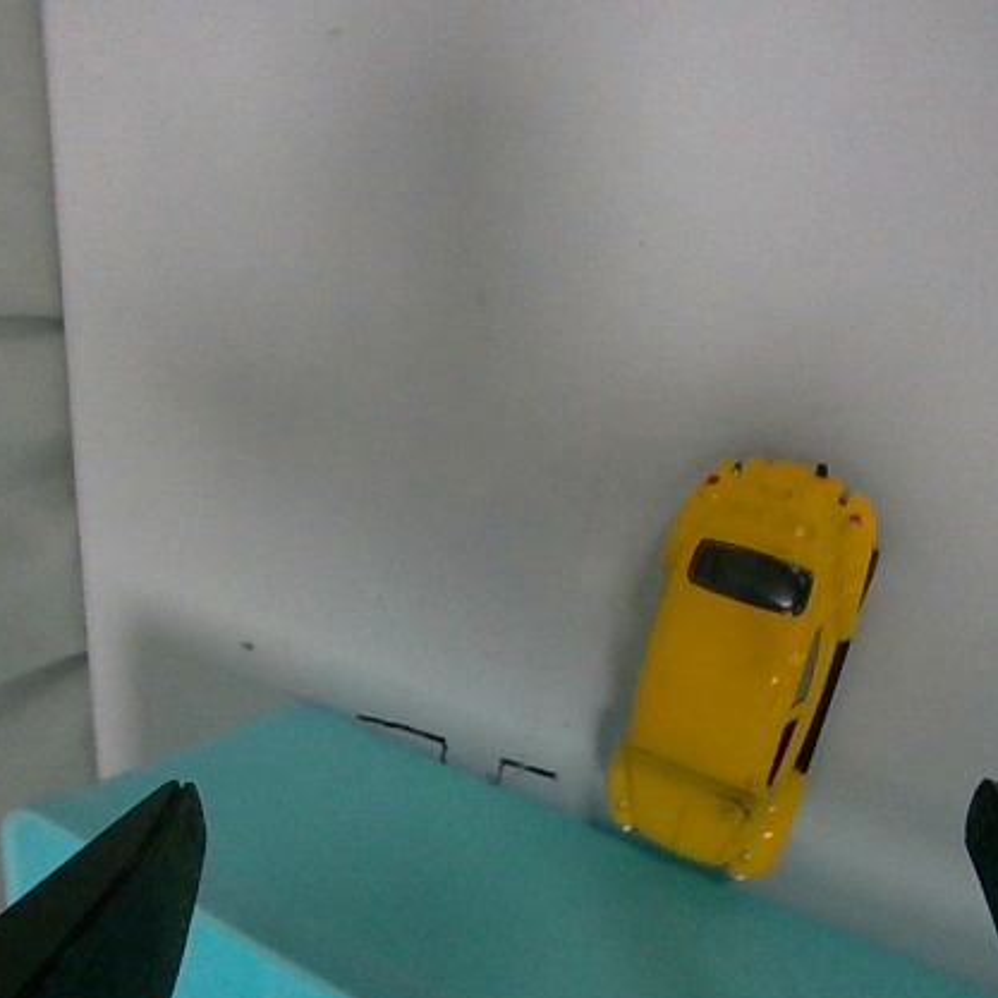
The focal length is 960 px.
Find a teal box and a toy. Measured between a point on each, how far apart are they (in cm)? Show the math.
Teal box: at (429, 963), depth ~ 21.1 cm
Toy: at (769, 551), depth ~ 20.8 cm
Gap across the image ~ 11.7 cm
Depth gap = 21.1 - 20.8 = 0.3 cm
Total distance = sqrt(gap across the image**2 + depth gap**2) = sqrt(11.7**2 + 0.3**2) = 11.7 cm
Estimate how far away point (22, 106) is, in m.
0.30
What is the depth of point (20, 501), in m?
0.34
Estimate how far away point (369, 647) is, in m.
0.31
